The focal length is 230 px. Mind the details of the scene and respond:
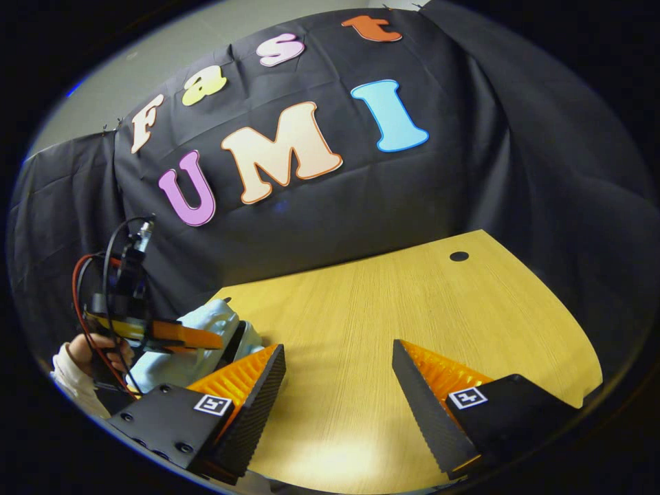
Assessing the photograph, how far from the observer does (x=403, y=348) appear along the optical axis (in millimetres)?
124

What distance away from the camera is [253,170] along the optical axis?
678mm

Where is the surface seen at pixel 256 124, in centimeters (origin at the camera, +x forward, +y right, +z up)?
(61.9, -25.5, 48.5)

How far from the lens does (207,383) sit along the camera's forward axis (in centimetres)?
8.1

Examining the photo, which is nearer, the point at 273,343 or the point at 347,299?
the point at 273,343

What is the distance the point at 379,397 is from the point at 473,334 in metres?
0.209

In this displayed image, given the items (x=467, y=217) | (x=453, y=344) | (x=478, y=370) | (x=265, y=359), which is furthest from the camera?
(x=467, y=217)

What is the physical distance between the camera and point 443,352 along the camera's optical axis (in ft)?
0.998

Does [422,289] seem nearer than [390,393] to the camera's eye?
No

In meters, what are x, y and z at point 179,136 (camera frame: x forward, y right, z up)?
(0.644, -0.635, 0.540)

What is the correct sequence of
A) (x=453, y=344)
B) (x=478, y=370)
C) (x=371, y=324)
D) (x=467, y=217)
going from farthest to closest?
(x=467, y=217) → (x=371, y=324) → (x=453, y=344) → (x=478, y=370)

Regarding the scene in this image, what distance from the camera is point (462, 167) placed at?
0.573 m

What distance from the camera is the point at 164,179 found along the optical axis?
0.712 m

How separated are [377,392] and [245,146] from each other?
84.8 cm

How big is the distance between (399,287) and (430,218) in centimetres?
29.7

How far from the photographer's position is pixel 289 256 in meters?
0.800

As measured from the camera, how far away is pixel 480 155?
0.539m

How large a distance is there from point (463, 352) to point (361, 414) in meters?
0.206

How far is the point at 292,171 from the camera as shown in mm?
666

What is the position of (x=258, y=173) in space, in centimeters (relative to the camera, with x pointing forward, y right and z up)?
(68.0, -24.4, 28.6)

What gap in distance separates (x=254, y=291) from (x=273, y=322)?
281 millimetres

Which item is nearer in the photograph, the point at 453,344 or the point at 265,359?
the point at 265,359

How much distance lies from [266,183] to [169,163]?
0.513m
